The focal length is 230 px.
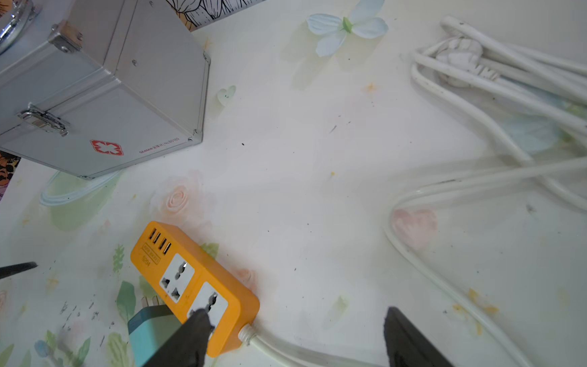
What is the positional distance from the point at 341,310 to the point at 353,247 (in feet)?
0.165

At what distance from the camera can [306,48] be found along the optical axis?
0.319 metres

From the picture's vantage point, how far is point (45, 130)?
284 millimetres

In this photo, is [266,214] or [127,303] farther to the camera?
[127,303]

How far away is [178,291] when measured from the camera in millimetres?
221

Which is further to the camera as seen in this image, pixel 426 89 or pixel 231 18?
pixel 231 18

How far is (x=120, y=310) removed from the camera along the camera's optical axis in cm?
27.9

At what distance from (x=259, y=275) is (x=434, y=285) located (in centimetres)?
15.6

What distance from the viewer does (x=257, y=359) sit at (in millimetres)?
203

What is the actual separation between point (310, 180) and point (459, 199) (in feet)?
0.442

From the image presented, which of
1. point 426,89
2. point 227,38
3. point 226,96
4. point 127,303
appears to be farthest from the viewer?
point 227,38

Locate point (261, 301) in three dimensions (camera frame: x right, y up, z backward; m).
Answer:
(-0.032, -0.109, -0.219)

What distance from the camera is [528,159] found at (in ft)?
0.553

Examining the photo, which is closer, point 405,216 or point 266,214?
point 405,216

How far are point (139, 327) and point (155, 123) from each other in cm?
21.5

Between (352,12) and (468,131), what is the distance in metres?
0.217

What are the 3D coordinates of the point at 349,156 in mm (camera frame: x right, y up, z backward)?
(59, 26, -238)

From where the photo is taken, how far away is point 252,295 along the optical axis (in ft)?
0.723

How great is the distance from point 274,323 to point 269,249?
0.063 m

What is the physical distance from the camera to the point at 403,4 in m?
0.283

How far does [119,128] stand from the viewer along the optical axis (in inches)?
11.56

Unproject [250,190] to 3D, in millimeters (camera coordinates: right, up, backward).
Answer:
(-51, -9, -269)

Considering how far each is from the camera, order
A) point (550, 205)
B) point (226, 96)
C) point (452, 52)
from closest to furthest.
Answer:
1. point (550, 205)
2. point (452, 52)
3. point (226, 96)
